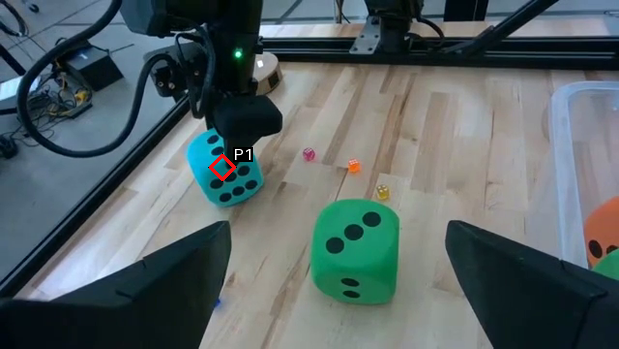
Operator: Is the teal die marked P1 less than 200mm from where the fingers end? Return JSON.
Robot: {"value": false}
